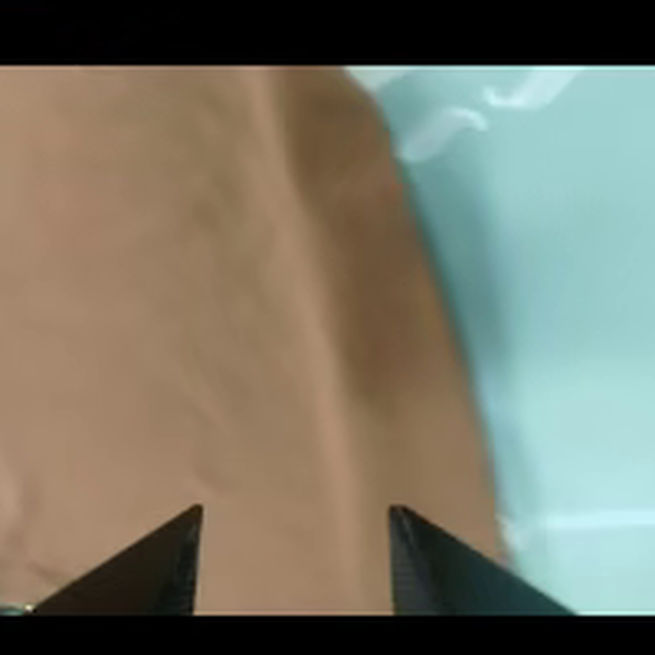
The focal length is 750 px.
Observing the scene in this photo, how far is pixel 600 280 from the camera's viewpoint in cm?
19.0

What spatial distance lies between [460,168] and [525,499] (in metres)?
0.10

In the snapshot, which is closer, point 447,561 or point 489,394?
point 447,561

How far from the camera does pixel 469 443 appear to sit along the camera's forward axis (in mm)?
229

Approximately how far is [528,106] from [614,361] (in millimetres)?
67

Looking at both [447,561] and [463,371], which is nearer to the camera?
[447,561]

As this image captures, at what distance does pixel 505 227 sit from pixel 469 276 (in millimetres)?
17

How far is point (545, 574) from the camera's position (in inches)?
8.69

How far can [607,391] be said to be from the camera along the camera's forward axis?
19.5 cm

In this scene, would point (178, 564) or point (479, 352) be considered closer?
point (178, 564)

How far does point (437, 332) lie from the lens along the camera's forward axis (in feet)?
0.75

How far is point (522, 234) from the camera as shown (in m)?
0.20

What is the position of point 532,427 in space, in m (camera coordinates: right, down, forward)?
(0.057, 0.028, 0.211)

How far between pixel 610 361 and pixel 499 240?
42 millimetres

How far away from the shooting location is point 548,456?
21.0cm

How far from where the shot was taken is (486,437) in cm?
22.3

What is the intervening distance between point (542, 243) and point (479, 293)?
0.02 m

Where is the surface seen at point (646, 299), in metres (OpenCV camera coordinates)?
(0.076, -0.006, 0.184)

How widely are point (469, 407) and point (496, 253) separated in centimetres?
4.9

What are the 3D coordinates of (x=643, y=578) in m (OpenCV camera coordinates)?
(0.084, 0.067, 0.201)

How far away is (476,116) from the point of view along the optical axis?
0.20 m
